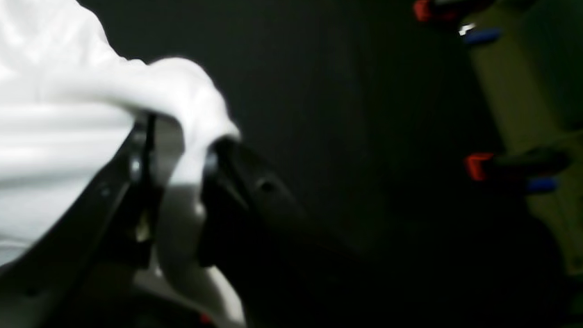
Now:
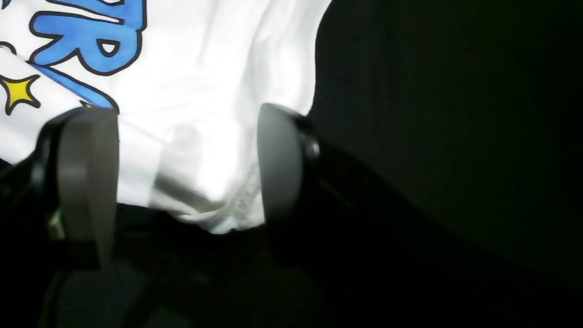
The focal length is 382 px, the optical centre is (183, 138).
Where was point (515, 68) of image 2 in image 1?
out of view
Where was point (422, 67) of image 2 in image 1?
out of view
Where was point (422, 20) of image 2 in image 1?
out of view
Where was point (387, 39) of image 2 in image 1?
out of view
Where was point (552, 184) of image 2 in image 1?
out of view
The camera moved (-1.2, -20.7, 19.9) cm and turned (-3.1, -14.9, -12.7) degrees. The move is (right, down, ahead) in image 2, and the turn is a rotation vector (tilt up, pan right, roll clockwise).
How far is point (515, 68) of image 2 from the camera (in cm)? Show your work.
Match in image 1: out of view, so can't triangulate
Estimated depth ≈ 27.9 cm
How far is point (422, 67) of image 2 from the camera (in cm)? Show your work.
Match in image 1: out of view, so can't triangulate
Estimated depth ≈ 27.7 cm
